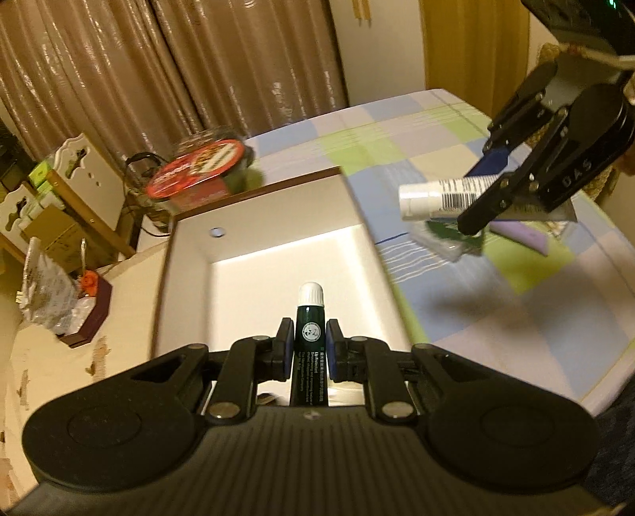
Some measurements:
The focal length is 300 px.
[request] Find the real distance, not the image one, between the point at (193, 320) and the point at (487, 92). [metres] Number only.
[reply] 1.075
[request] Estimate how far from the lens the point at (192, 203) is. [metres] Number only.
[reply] 0.484
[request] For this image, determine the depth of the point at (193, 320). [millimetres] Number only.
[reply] 339
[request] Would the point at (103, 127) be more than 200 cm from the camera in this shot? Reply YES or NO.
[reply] NO
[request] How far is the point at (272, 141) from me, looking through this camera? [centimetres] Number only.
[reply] 68.3
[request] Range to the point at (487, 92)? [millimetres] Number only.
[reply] 749
